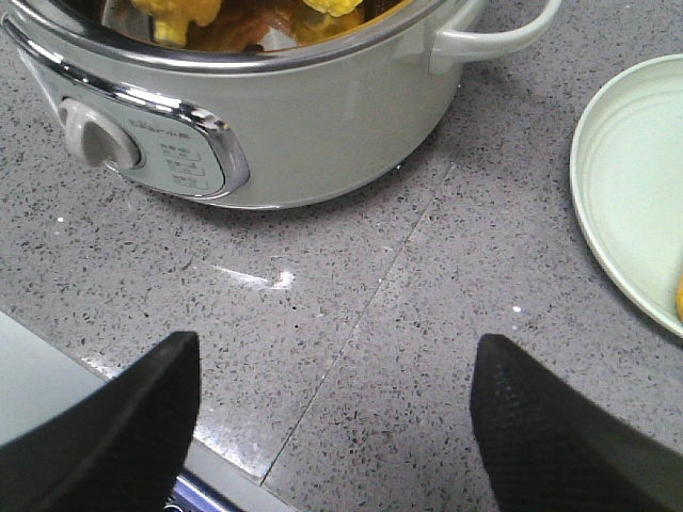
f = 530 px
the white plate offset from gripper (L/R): right 0.183 metres
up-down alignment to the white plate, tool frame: up 0.004 metres
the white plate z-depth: 0.340 metres
